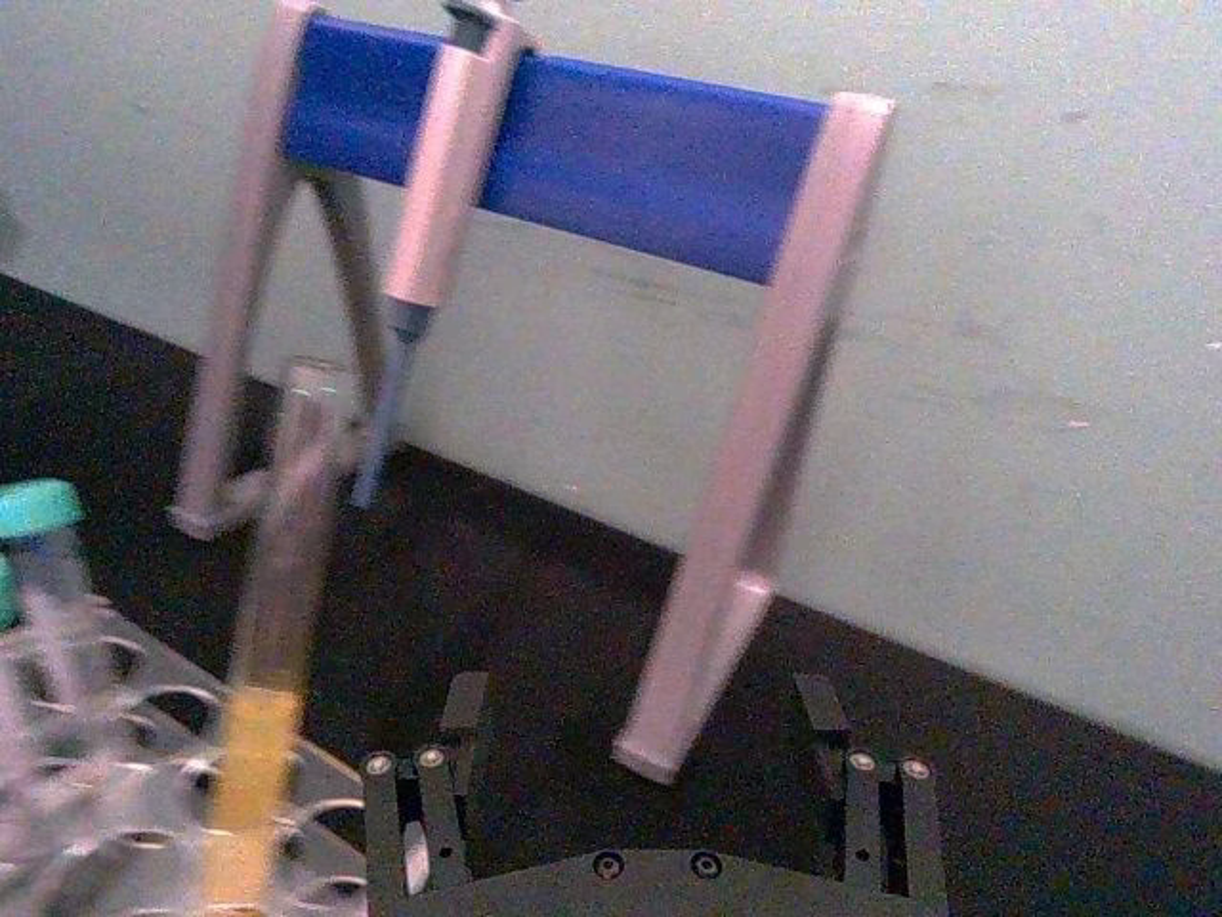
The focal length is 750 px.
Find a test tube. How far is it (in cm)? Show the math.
Location: (287, 572)
Endpoints: (237, 632), (308, 644)
Apparent size = √((308 − 237)² + (644 − 632)²) = 72 px
Real size ≈ 1.9 cm
Depth = focal length × real size ÷ apparent size = 750 × 1.9 ÷ 72 = 19.8 cm
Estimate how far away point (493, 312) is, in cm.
49.0
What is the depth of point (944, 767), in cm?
35.4
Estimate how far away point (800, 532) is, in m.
0.44
